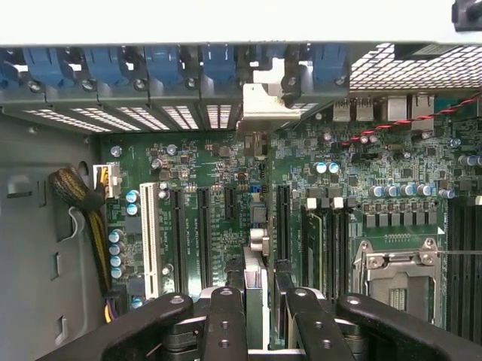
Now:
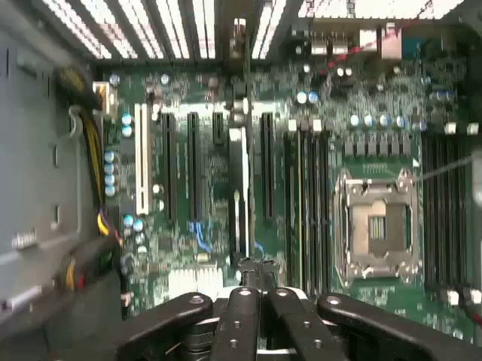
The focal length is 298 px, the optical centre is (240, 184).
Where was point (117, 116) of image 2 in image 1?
[121, 192]
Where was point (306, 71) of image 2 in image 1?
[327, 138]
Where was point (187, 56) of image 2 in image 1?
[195, 127]
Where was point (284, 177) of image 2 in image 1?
[301, 251]
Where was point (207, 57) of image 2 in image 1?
[218, 127]
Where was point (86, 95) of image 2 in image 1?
[89, 202]
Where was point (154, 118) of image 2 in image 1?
[161, 195]
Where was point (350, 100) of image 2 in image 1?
[373, 165]
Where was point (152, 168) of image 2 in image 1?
[160, 246]
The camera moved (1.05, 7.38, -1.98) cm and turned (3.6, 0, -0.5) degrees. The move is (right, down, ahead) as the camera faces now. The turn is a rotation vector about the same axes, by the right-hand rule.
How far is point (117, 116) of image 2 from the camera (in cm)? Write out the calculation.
Same point in image 1: (121, 192)
Lens distortion: small
With the camera's turn undone = (121, 192) rotated by (-3.6, 0, 0.5) degrees = (120, 210)
Disparity in y = 210 - 116 = 94 px
Pixels from centre = 210 - 184 = 26 px
Depth = (focal length × move down - pixels from centre × move ahead) / disparity = (298 × 7.38 - 26 × (-1.98)) / 94 = (2199.24 - (-51.48)) / 94 = 2250.72 / 94 = 23.9 cm
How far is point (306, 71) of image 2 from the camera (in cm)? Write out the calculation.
Same point in image 1: (327, 138)
Lens distortion: small
With the camera's turn undone = (327, 138) rotated by (-3.6, 0, 0.5) degrees = (327, 158)
Disparity in y = 158 - 71 = 87 px
Pixels from centre = 158 - 184 = -26 px
Depth = (focal length × move down - pixels from centre × move ahead) / disparity = (298 × 7.38 - (-26) × (-1.98)) / 87 = (2199.24 - 51.48) / 87 = 2147.76 / 87 = 24.7 cm
